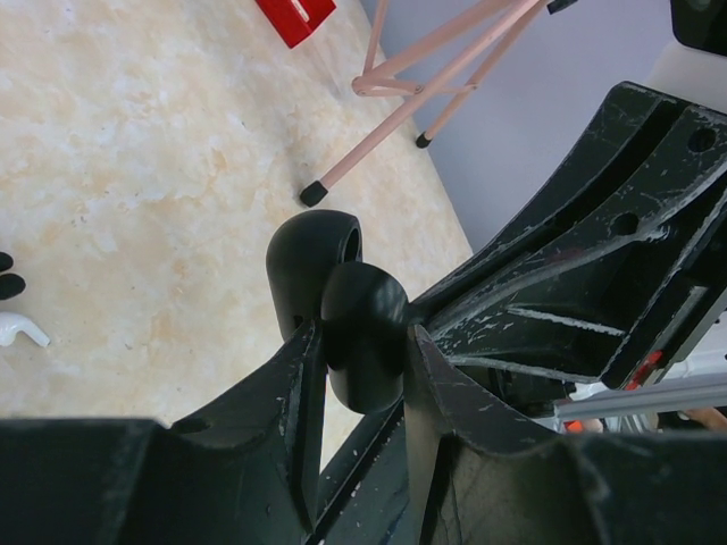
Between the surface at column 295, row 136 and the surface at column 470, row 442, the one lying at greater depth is the surface at column 295, row 136.
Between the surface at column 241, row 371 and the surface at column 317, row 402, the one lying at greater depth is the surface at column 241, row 371.
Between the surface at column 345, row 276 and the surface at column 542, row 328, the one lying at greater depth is the surface at column 542, row 328.
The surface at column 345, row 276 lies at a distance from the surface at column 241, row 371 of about two hundred eighty-nine millimetres.
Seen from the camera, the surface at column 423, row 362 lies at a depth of one hundred eight millimetres.
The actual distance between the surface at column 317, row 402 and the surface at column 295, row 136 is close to four hundred fifty millimetres.
